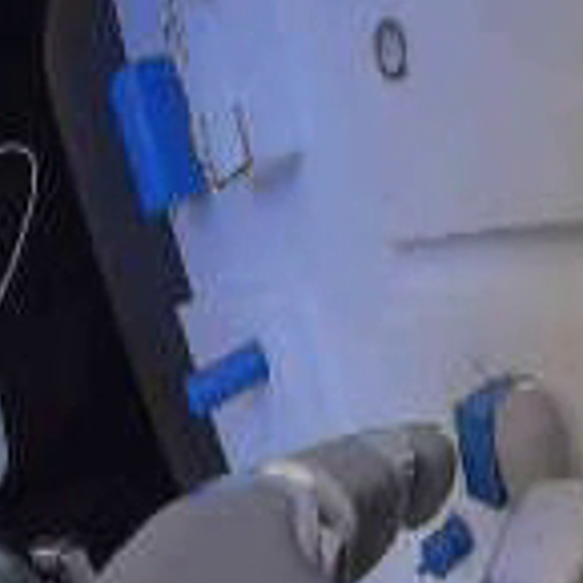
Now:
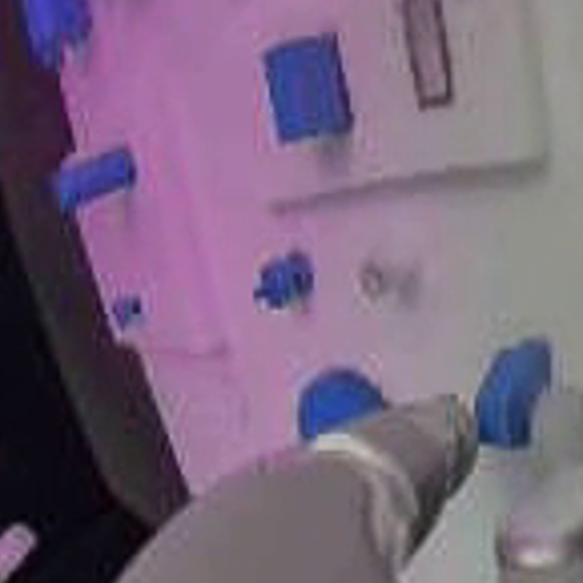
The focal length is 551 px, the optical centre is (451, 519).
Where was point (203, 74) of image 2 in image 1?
[350, 315]
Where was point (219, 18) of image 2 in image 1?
[372, 268]
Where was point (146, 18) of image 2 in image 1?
[276, 218]
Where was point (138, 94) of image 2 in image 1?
[266, 290]
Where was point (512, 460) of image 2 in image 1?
out of view
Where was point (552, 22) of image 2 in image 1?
out of view
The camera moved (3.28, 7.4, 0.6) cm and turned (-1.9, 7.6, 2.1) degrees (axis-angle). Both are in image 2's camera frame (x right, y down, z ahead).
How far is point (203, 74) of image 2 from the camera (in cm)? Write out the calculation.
Match in image 1: (350, 315)
Lens distortion: too large to triangulate
Depth ≈ 16.9 cm
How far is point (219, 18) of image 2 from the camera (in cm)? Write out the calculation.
Match in image 1: (372, 268)
Lens distortion: too large to triangulate
Depth ≈ 15.2 cm
